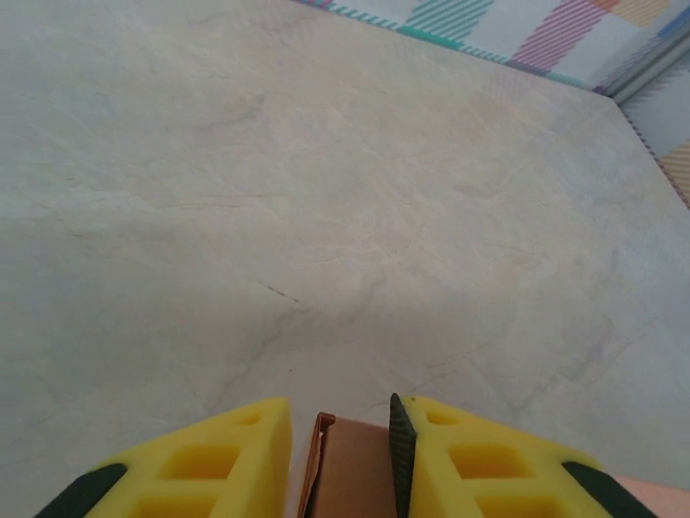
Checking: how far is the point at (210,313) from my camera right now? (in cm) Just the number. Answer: 19.2
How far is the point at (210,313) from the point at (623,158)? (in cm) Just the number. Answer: 55.3
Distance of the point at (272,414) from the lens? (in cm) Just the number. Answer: 7.9
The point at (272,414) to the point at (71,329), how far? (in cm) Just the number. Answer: 12.5
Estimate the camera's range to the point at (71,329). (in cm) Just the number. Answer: 16.4
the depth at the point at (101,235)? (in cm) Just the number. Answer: 18.6
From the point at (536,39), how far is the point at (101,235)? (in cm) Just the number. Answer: 54.2
